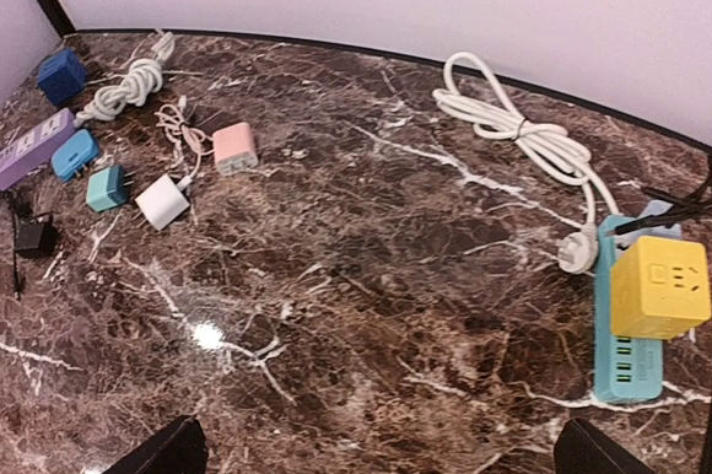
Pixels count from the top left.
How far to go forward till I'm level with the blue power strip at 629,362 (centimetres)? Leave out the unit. 14.6
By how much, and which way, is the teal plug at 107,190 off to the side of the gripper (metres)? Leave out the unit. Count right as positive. -0.293
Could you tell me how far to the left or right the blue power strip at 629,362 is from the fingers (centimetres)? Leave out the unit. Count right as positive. 19.0
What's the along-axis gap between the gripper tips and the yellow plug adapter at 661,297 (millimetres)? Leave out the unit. 135
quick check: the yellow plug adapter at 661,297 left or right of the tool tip right
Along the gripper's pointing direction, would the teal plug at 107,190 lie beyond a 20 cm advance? yes
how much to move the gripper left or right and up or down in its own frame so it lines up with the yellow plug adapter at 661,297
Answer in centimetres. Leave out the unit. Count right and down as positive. 18.7, 5.4
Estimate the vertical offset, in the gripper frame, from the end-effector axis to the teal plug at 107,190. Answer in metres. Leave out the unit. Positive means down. 0.035
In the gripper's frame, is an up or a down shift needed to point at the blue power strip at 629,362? down
